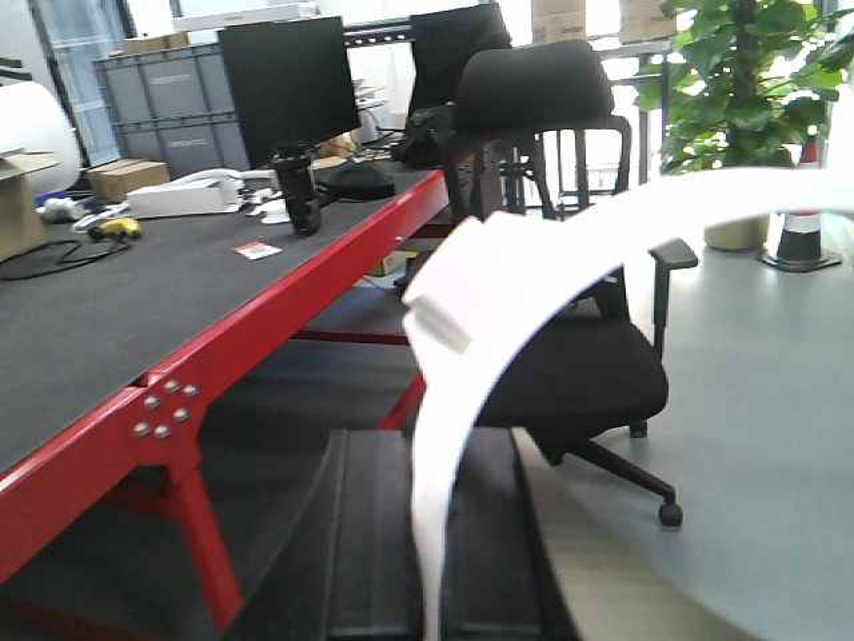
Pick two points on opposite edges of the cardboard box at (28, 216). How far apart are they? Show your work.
Actual size: about 23.4 cm
Edge pixels: (28, 156), (28, 250)
Apparent size = 250 - 156 = 94 px
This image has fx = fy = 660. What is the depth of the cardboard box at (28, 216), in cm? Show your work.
Depth = focal length * actual size / apparent size = 660 * 23.4 / 94 = 164.3 cm
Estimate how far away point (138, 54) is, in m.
2.066
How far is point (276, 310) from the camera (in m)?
1.192
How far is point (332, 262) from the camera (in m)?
1.353
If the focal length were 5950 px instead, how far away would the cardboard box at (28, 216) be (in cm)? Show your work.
Depth = focal length * actual size / apparent size = 5950 * 23.4 / 94 = 1481.2 cm
